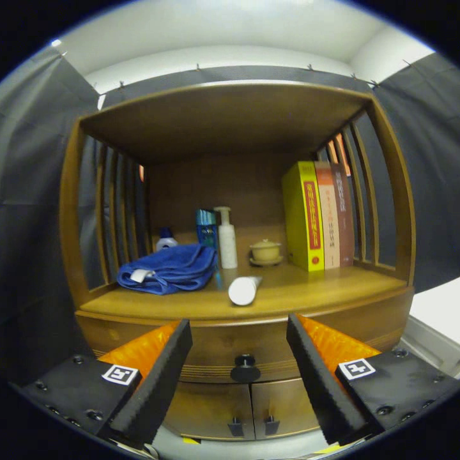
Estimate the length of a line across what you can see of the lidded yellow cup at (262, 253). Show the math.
Actual size: about 8.2 cm
Opposite edges: (249, 253), (280, 253)
Size in pixels = 280 - 249 = 31 px
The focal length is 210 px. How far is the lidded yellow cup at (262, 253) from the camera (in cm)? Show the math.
Distance = focal length * actual size / size in pixels = 210 * 8.2 / 31 = 55.5 cm
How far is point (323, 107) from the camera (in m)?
0.31
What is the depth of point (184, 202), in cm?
60.8
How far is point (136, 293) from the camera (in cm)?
34.5
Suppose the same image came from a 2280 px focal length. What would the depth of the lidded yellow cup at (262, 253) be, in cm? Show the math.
Distance = focal length * actual size / size in pixels = 2280 * 8.2 / 31 = 603.1 cm
